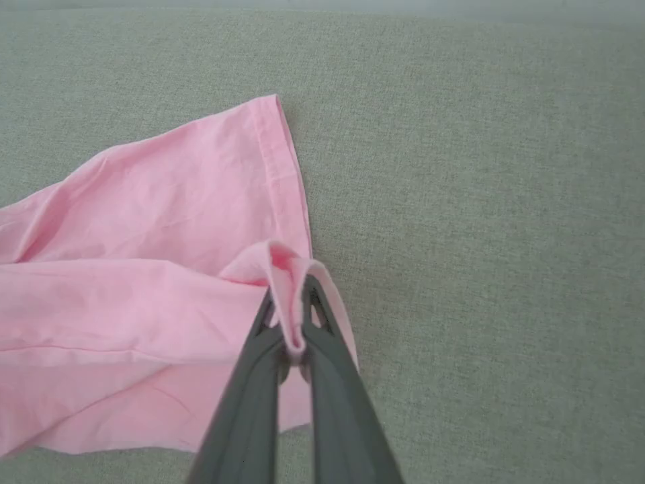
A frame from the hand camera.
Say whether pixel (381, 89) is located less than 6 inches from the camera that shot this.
No
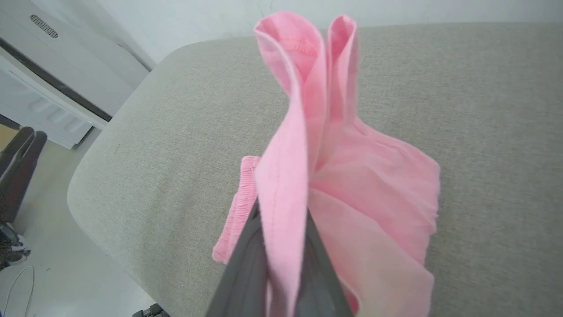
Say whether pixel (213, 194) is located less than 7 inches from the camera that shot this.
No
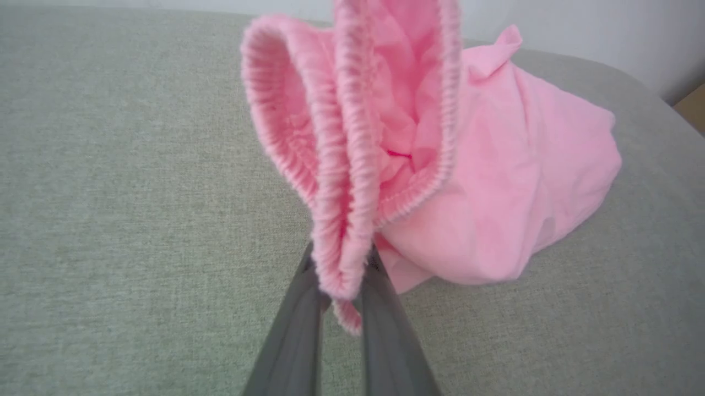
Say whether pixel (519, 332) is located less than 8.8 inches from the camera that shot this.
Yes
